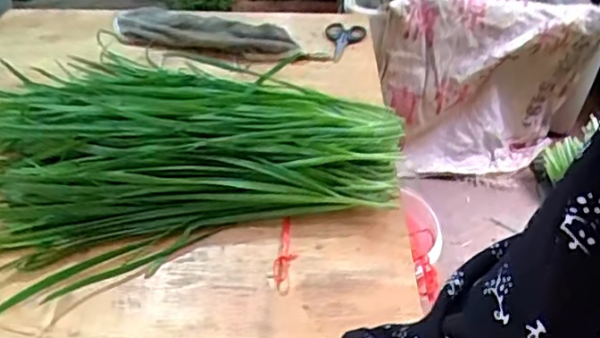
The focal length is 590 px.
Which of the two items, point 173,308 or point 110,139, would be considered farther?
point 110,139

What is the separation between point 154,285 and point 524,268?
35.6cm

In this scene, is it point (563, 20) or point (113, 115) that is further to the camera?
point (563, 20)

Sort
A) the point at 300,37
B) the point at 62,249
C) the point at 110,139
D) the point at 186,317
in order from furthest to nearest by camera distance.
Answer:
the point at 300,37 > the point at 110,139 > the point at 62,249 > the point at 186,317

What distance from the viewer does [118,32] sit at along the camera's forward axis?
91.5 cm

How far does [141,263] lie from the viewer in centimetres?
54.3

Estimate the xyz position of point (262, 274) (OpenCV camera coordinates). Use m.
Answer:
(-0.034, 0.096, 0.533)

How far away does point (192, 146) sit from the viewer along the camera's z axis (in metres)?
0.603

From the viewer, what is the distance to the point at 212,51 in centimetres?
87.0

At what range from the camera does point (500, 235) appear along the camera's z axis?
1465mm

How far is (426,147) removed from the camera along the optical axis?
5.203 feet

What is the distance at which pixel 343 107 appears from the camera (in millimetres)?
671

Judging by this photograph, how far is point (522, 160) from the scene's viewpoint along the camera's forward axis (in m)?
1.636

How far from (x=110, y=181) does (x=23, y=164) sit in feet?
0.343

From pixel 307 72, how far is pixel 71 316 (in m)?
0.497

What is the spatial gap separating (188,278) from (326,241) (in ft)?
0.444

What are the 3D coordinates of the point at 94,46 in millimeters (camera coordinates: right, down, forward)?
(-304, -181, 864)

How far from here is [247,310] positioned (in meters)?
0.499

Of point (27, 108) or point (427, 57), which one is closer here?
point (27, 108)

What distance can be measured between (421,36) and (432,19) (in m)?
0.053

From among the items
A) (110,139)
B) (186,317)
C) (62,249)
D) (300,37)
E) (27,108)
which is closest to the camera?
(186,317)

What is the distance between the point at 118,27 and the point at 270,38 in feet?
0.803

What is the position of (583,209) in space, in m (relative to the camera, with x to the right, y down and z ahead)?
(0.097, 0.014, 0.200)
